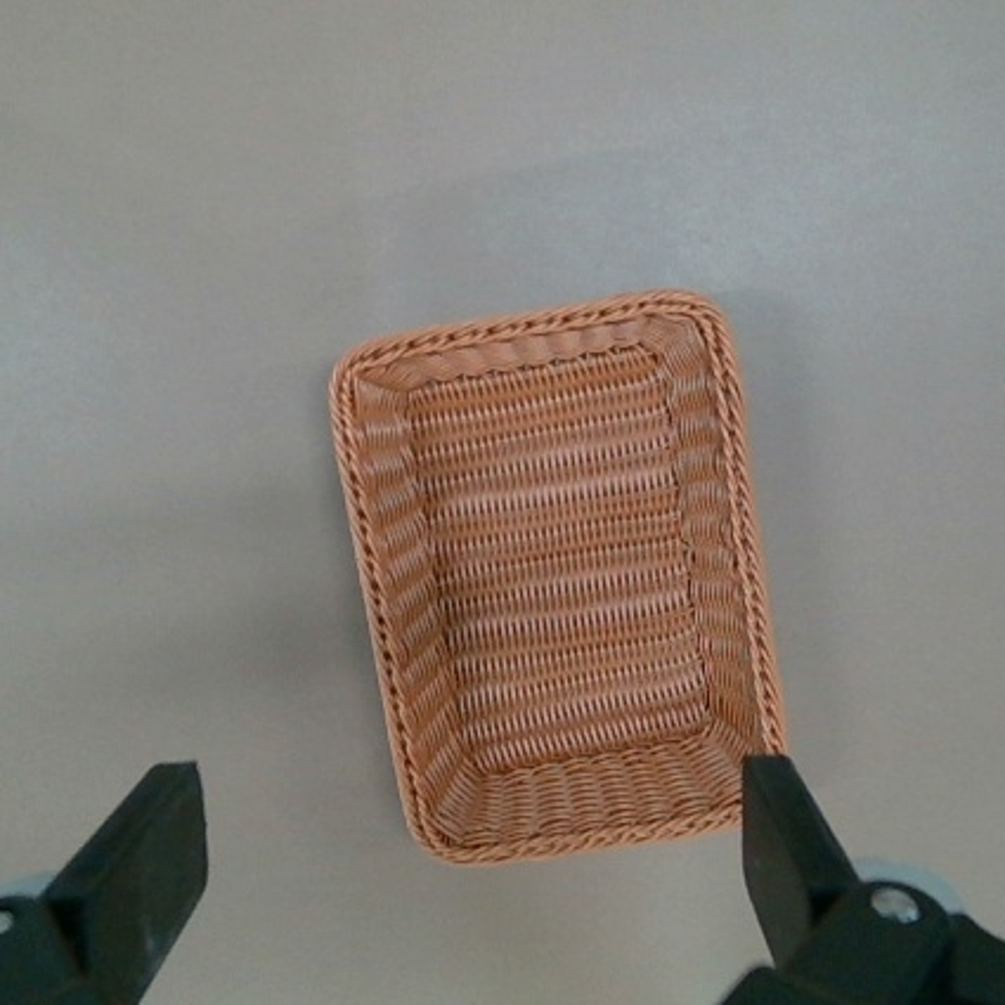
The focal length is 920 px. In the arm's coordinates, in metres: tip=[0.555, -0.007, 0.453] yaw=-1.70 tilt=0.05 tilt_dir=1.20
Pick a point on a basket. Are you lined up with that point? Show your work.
Basket: at (547, 471)
Going straight down, the gripper lands at: (547, 461)
Offset right in the picture ≈ 0.000 m
Offset up in the picture ≈ -0.007 m
Picture right, in the arm's axes = (cos(yaw), sin(yaw)) = (cos(-1.70), sin(-1.70)) = (-0.129, -0.992)
Picture up, in the arm's axes = (-sin(yaw), cos(yaw)) = (0.992, -0.129)
Move = offset right × picture right + offset up × picture up = 0.000 × (-0.129, -0.992) + (-0.007) × (0.992, -0.129) = (-0.007, 0.001) m
Goal = tip + move = (0.555, -0.007) + (-0.007, 0.001) = (0.548, -0.006) m
Distance to move = √((-0.007)² + 0.001²) = 0.007 m
Lined up (within 0.02 m)? 0.007 < 0.02, so yes
